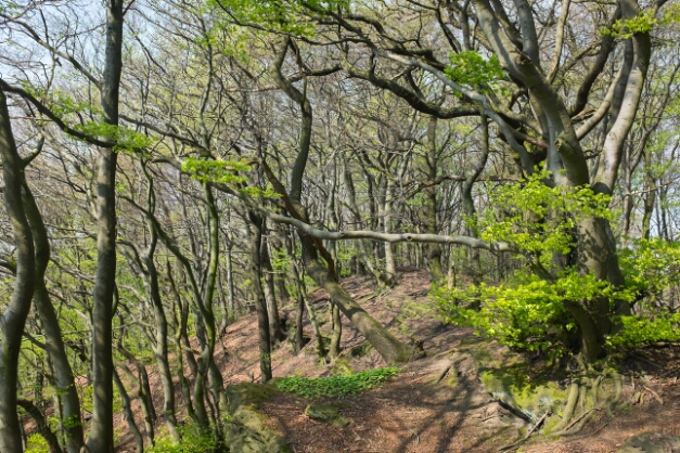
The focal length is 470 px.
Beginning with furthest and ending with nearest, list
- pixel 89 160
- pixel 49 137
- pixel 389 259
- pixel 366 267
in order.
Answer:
pixel 366 267 > pixel 389 259 > pixel 89 160 > pixel 49 137

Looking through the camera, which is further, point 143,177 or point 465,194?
point 143,177

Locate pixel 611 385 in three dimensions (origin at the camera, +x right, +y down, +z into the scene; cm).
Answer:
(347, 204, 608)

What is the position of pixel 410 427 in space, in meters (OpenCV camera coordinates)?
(1.05, 2.98, 7.04)

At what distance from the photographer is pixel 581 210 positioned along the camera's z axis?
514cm

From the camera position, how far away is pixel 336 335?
1236cm

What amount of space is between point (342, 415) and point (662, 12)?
9.95 m

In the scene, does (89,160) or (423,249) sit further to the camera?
(423,249)

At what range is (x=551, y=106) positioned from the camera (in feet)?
20.6

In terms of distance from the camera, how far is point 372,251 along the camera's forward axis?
72.4ft

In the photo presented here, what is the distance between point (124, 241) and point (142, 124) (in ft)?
8.20

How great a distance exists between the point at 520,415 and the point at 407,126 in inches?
370

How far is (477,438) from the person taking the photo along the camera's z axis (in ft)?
21.5

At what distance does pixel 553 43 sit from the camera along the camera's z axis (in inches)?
452

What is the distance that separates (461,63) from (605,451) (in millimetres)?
4655

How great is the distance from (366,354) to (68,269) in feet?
23.0

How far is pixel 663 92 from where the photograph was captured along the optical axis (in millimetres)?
12875

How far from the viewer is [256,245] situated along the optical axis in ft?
39.5

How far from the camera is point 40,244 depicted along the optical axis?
20.8 ft

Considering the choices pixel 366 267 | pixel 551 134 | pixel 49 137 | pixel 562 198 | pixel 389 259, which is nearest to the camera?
pixel 562 198

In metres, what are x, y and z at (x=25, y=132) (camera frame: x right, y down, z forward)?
(-7.82, -2.33, 11.80)

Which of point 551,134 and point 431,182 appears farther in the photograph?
point 431,182

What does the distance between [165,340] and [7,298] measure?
6.51 m
